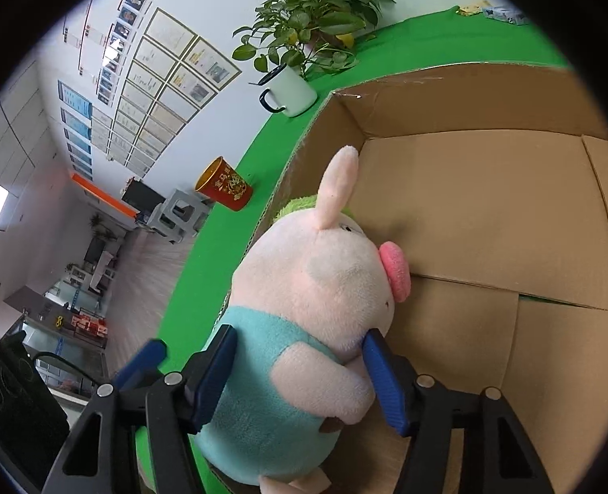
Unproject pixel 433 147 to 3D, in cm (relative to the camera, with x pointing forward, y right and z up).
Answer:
(21.7, 13.5, 10.6)

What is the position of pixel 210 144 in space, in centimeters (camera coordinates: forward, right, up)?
(173.0, -72.8, 81.8)

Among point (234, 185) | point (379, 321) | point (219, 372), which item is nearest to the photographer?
point (219, 372)

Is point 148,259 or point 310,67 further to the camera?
point 148,259

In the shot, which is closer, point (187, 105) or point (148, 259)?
point (187, 105)

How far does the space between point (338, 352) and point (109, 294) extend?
6978 millimetres

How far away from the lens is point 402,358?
0.09 meters

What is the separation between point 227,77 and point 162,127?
93.8 cm

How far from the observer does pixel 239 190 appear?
407 millimetres

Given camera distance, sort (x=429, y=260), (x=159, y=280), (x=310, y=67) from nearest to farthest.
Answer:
(x=429, y=260)
(x=310, y=67)
(x=159, y=280)

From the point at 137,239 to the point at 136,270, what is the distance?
6.188 feet

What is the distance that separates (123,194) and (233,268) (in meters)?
3.59

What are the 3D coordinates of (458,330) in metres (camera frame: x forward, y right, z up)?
(0.130, 0.100, -0.052)

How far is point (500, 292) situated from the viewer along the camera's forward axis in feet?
0.40

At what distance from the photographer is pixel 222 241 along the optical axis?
1.352 feet

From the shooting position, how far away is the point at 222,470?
81mm

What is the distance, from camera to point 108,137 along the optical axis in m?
1.95

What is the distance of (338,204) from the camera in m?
0.13

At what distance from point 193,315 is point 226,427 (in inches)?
12.48

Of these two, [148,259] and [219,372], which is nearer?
[219,372]

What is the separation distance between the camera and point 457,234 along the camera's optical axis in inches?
6.43

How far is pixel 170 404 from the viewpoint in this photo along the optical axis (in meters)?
0.06

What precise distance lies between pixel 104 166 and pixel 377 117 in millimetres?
4187
